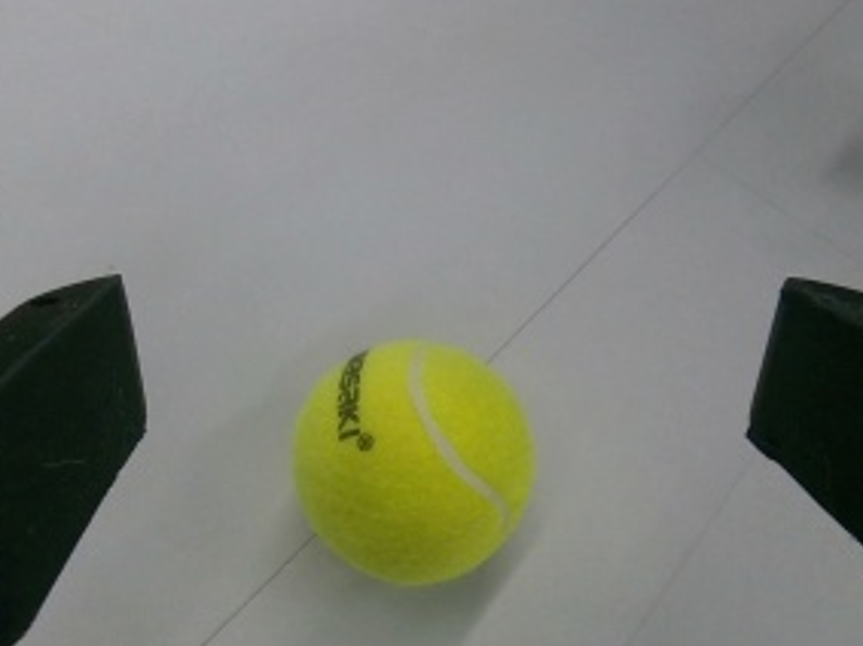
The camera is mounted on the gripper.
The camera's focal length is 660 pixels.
### Find the true width of the tennis ball. (Unit: inches)
2.4

### Need depth of the tennis ball from the camera. (Unit: inches)
6.2

